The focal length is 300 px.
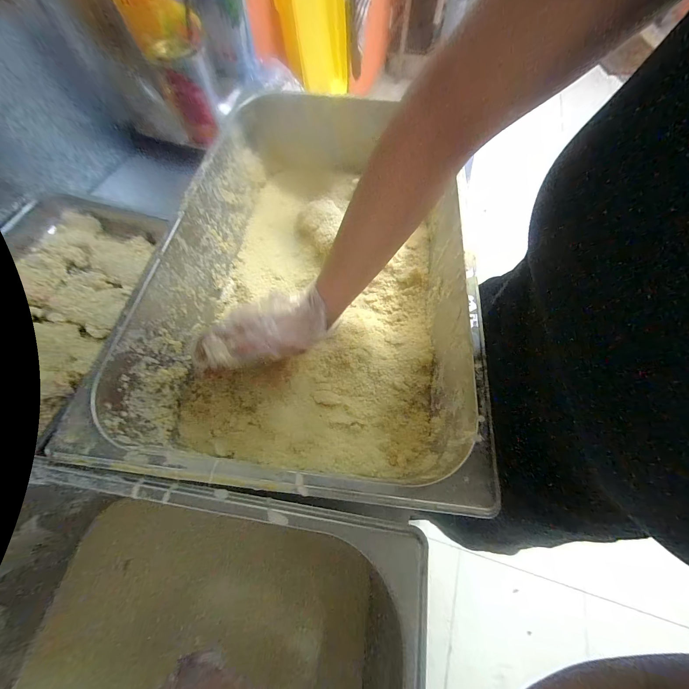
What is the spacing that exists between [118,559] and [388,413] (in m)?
0.364

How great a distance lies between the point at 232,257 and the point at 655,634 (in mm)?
768

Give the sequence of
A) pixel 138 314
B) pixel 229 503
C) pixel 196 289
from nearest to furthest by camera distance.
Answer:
pixel 229 503
pixel 138 314
pixel 196 289

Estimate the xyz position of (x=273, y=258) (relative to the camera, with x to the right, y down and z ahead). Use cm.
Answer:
(-11.1, -13.7, 47.3)

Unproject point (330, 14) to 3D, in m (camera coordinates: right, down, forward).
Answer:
(-0.040, -0.997, 0.896)

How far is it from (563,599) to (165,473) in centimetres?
81.5

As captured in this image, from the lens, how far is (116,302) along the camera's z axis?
1.363ft

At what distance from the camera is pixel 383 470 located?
286 millimetres

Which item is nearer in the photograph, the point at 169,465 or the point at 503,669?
the point at 169,465

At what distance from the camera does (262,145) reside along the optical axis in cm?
47.2

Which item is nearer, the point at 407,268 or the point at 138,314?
the point at 138,314

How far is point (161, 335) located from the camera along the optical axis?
302mm

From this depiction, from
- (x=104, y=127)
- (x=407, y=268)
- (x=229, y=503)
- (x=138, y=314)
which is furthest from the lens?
(x=104, y=127)

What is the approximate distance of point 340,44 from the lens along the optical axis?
3.350 feet

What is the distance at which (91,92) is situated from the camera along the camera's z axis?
1.636 feet

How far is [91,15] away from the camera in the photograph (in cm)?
45.4

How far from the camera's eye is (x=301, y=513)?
0.648 ft

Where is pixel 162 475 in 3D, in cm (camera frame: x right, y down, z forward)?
(-12.7, 9.2, 20.8)

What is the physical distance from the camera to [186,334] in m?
0.340

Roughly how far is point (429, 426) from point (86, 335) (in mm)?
442

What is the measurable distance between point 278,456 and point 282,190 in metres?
0.436

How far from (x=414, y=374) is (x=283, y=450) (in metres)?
0.164

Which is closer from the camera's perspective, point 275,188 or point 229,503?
point 229,503
